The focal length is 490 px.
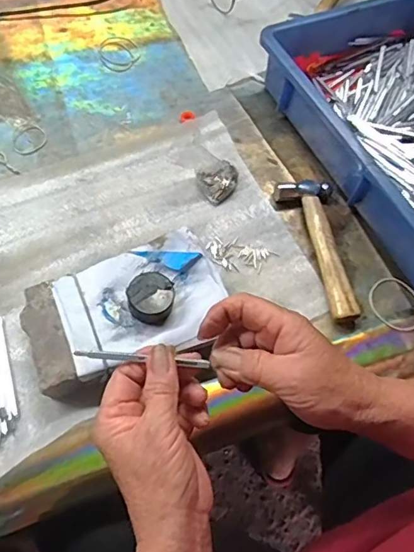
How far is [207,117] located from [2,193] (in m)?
0.24

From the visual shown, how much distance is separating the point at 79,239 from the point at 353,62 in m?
0.41

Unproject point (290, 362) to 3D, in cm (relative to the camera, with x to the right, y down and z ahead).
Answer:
(5.2, 5.3, 31.9)

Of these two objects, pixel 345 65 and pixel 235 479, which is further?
pixel 235 479

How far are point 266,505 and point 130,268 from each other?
0.62 m

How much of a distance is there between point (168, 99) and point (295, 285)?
27.6 centimetres

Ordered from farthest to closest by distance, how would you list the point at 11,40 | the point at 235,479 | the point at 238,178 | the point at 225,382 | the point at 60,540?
1. the point at 235,479
2. the point at 11,40
3. the point at 238,178
4. the point at 60,540
5. the point at 225,382

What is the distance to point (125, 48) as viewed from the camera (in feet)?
1.99

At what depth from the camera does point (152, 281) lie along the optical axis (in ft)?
1.33

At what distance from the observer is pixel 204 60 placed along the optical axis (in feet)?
1.98

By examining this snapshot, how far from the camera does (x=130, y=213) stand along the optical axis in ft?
1.61

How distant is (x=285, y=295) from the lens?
0.48 meters

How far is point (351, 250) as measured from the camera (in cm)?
51.2

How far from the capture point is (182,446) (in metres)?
0.30

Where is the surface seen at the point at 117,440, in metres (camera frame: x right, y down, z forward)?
(-0.055, 0.099, 0.306)

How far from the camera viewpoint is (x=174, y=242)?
440mm

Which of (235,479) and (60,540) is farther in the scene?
(235,479)

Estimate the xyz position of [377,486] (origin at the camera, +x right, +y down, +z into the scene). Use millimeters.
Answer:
(160, 197, 499)

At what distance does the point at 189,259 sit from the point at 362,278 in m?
0.18

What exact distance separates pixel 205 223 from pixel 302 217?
4.07 inches

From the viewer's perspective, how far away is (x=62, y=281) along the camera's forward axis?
41.9cm

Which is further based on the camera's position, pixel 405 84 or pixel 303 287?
pixel 405 84

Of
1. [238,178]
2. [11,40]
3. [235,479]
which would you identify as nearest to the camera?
[238,178]
